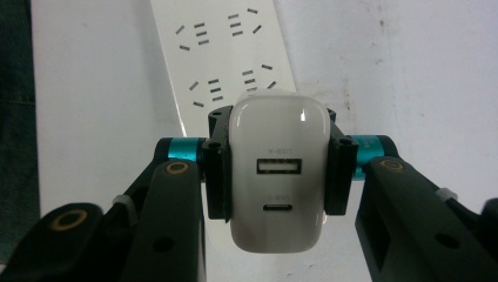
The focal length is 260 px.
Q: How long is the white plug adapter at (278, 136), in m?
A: 0.060 m
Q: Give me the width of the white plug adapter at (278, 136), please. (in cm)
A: 3.2 cm
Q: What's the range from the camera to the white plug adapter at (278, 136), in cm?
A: 8.7 cm
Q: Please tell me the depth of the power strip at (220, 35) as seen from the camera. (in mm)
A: 181 mm
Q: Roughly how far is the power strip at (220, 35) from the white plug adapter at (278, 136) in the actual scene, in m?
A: 0.123 m
